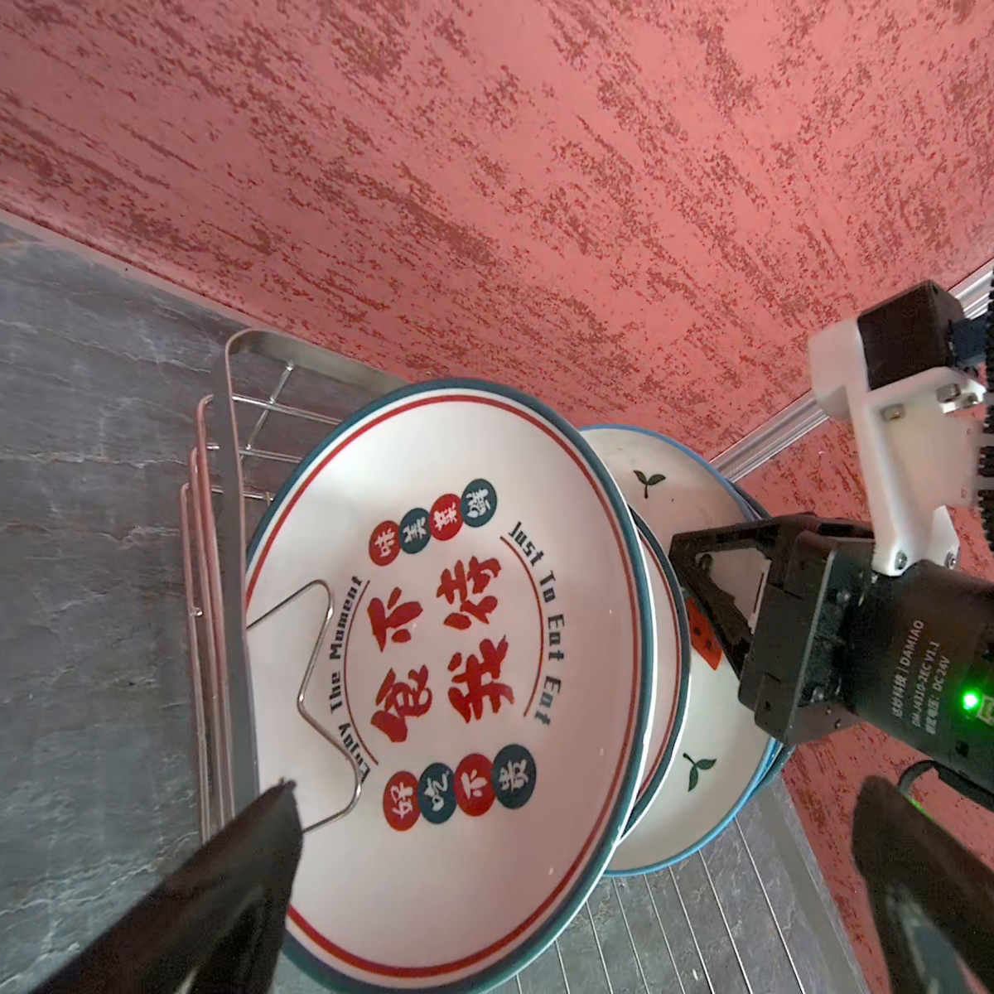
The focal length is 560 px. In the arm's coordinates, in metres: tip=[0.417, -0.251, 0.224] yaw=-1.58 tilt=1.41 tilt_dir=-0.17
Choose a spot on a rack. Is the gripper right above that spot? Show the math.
Rack: pixel (668, 937)
Going straight down, the gripper lands: below the image
Gap right in the image: about 0.307 m
Gap up in the image: about 0.073 m
Image right, in the arm's axes = (cos(yaw), sin(yaw)) = (cos(-1.58), sin(-1.58)) = (-0.009, -1.000)
Image up, in the arm's axes = (-sin(yaw), cos(yaw)) = (1.000, -0.009)
Move = gap right * image right + gap up * image up = 0.307 * (-0.009, -1.000) + 0.073 * (1.000, -0.009) = (0.070, -0.308) m
Target = tip + move = (0.417, -0.251) + (0.070, -0.308) = (0.487, -0.559) m
Distance to move = sqrt(0.070^2 + (-0.308)^2) = 0.316 m
Lined up (within 0.02 m)? 0.316 >= 0.02, so no
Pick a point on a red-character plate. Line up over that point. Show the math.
Red-character plate: pixel (453, 512)
Going straight down, the gripper lands: below the image
Gap right in the image: about 0.004 m
Gap up in the image: about 0.133 m
Image right, in the arm's axes = (cos(yaw), sin(yaw)) = (cos(-1.58), sin(-1.58)) = (-0.009, -1.000)
Image up, in the arm's axes = (-sin(yaw), cos(yaw)) = (1.000, -0.009)
Move = gap right * image right + gap up * image up = 0.004 * (-0.009, -1.000) + 0.133 * (1.000, -0.009) = (0.133, -0.005) m
Target = tip + move = (0.417, -0.251) + (0.133, -0.005) = (0.550, -0.256) m
Distance to move = sqrt(0.133^2 + (-0.005)^2) = 0.133 m
Lined up already (within 0.02 m)? 0.133 >= 0.02, so no
